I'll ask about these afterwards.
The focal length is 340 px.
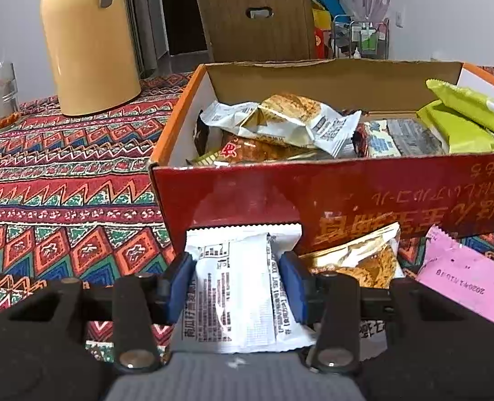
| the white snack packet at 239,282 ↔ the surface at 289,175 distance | 0.2 ft. |
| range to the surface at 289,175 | 0.5 ft. |
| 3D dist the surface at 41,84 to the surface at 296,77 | 9.4 ft. |
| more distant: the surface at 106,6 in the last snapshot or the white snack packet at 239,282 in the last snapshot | The surface at 106,6 in the last snapshot. |
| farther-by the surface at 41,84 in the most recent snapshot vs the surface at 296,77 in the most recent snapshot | 6.7 ft. |
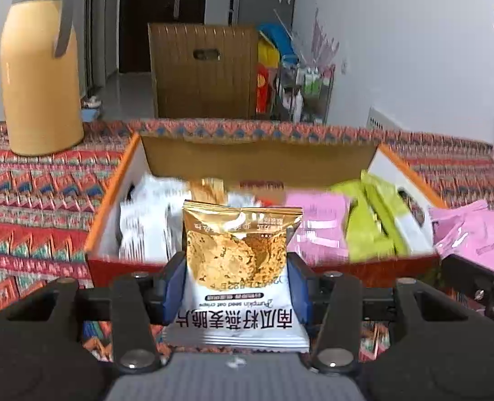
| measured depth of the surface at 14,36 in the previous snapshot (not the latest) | 6.9 ft. |
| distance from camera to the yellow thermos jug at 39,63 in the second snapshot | 1.3 ft. |
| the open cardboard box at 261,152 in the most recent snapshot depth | 1.4 ft. |
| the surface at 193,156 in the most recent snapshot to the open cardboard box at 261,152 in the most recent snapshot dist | 0.3 ft. |
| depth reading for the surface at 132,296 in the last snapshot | 0.3 ft. |
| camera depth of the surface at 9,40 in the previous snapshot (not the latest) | 7.0 ft. |
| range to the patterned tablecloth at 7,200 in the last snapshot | 1.2 ft. |
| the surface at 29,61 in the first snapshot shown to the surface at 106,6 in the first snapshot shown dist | 8.7 ft. |
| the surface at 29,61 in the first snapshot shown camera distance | 7.5 ft. |
